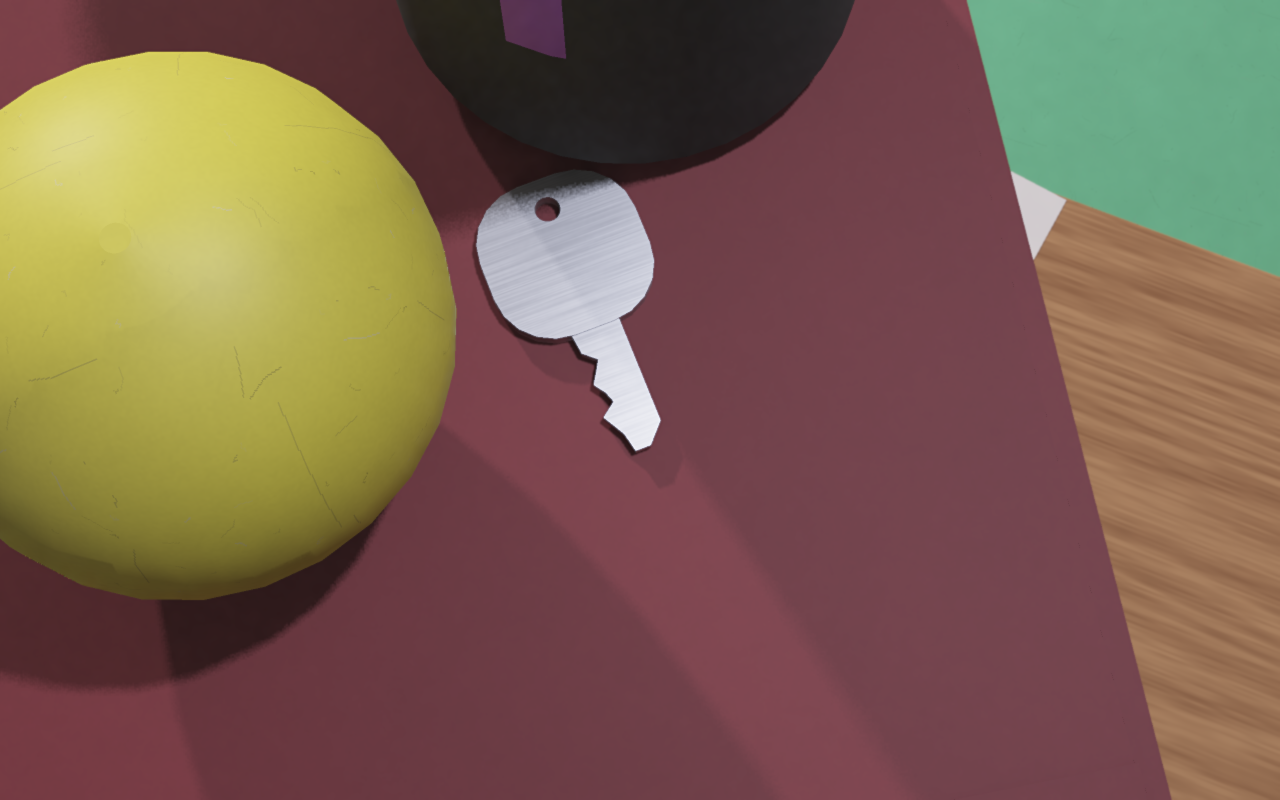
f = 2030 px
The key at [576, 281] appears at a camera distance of 30.9 centimeters.
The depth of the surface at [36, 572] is 30.1 centimeters.
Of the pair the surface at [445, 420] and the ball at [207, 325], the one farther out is the surface at [445, 420].
